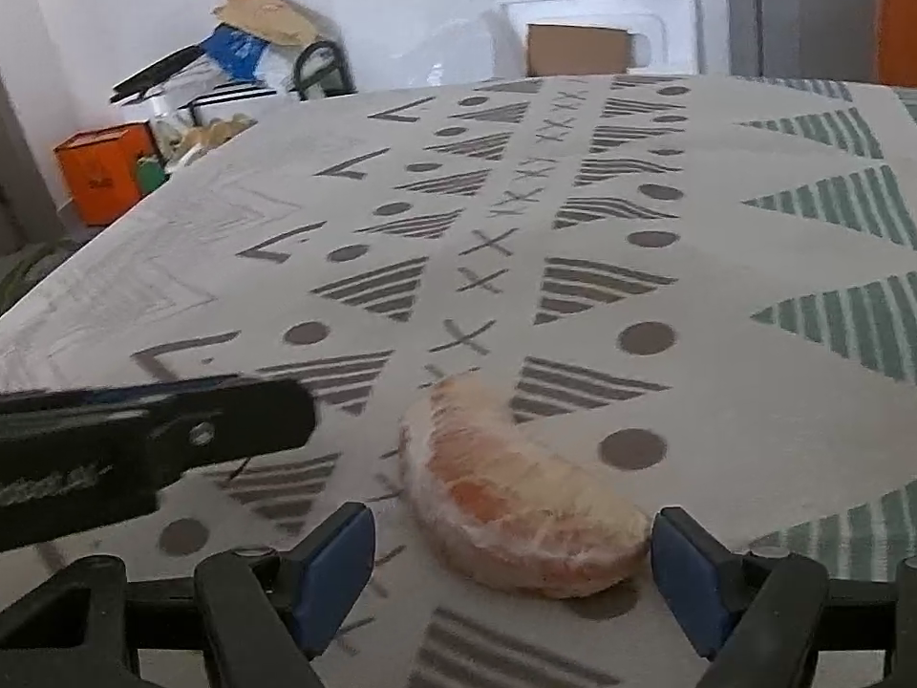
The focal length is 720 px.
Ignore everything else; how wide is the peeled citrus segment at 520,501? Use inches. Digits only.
1.5
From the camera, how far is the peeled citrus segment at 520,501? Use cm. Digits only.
16.5
